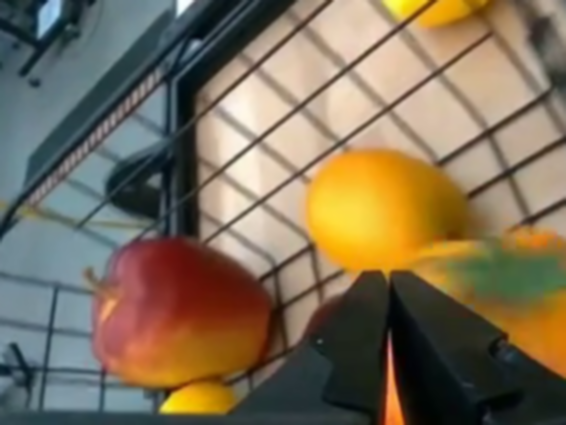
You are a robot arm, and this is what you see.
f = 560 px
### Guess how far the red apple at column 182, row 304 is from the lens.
about 24.0 cm

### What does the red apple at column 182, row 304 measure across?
about 8.0 cm

